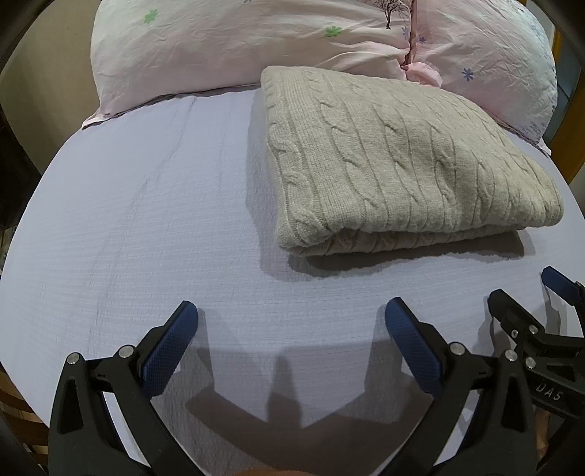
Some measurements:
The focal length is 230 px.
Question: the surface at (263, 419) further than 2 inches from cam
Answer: Yes.

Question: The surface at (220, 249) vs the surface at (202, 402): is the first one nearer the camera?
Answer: No.

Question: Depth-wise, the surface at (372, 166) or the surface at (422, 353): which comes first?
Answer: The surface at (422, 353).

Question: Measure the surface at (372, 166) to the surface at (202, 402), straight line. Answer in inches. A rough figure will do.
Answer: Roughly 6 inches.

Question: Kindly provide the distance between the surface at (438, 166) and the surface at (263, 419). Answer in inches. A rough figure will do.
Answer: Roughly 7 inches.

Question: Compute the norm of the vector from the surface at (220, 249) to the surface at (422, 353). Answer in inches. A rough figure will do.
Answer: Roughly 5 inches.

